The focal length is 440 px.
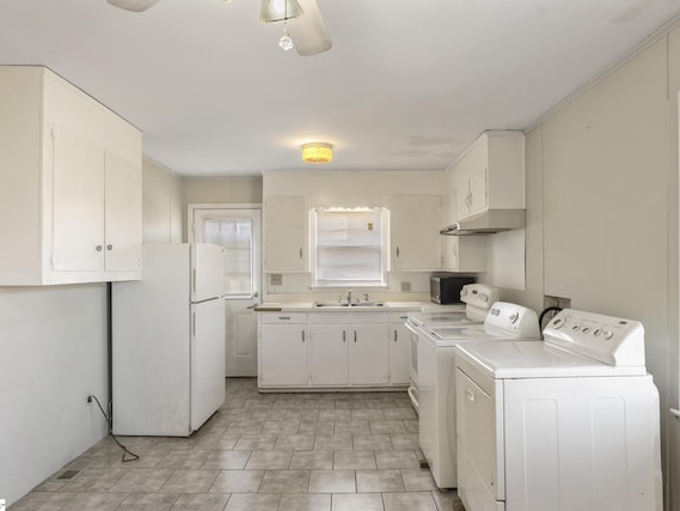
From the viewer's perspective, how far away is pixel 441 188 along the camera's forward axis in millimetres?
4991

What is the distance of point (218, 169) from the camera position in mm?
4967

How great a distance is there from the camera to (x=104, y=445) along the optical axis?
3411 millimetres

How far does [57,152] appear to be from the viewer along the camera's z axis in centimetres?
251

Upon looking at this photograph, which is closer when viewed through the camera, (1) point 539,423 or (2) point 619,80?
(1) point 539,423

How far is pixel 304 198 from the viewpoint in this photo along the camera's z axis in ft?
16.4

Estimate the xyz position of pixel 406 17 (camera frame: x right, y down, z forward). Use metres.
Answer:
(0.28, -1.01, 1.87)

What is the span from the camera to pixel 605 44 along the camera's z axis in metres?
2.10

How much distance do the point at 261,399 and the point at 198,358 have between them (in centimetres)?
113

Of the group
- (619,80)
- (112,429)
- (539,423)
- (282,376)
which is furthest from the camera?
(282,376)

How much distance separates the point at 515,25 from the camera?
1.93 meters

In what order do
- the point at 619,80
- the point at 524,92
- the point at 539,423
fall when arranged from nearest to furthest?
the point at 539,423 → the point at 619,80 → the point at 524,92

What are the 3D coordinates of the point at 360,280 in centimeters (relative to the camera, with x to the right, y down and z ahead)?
(24, 30, 524)

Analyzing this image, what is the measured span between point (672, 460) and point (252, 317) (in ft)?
14.0

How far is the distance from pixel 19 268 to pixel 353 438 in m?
2.52

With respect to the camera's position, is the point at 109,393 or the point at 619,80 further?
the point at 109,393

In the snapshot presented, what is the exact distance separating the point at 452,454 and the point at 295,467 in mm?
1083

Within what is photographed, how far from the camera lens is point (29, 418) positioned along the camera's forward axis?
2704 mm

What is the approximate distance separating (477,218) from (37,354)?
326 cm

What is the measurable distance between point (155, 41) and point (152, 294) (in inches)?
82.1

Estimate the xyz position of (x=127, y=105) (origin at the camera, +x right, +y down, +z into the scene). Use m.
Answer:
(-1.40, -0.98, 2.95)

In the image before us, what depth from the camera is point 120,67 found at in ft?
7.79
